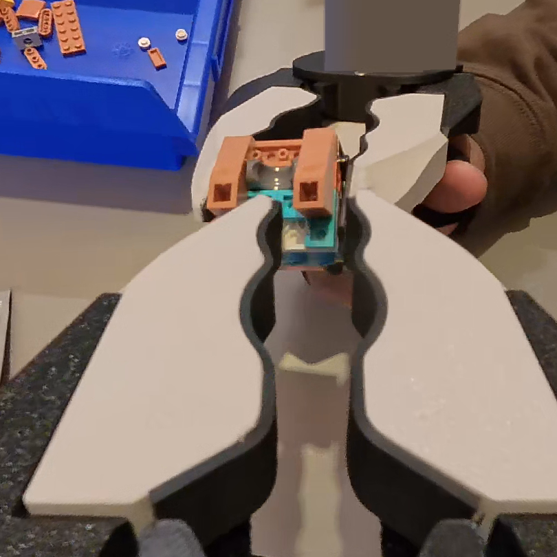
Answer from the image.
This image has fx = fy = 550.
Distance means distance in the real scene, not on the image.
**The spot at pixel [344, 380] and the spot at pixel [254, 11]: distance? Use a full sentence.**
The estimated distance from the spot at pixel [254, 11] to the spot at pixel [344, 380] is 28.1 cm.

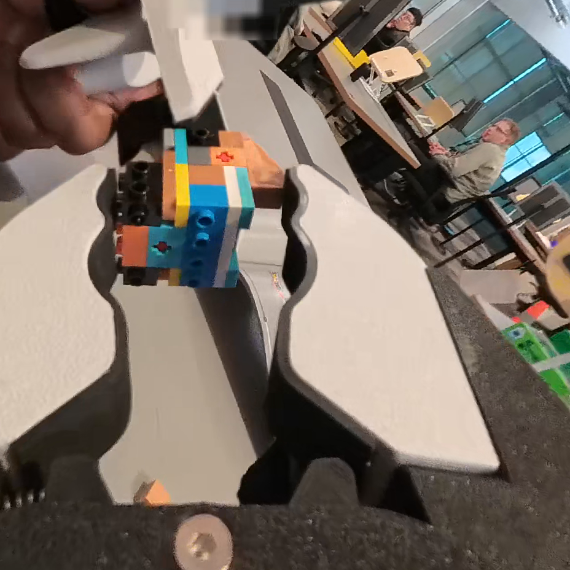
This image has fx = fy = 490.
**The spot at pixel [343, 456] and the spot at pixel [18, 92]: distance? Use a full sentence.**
The estimated distance from the spot at pixel [18, 92] to the spot at pixel [343, 456] is 19.4 cm.

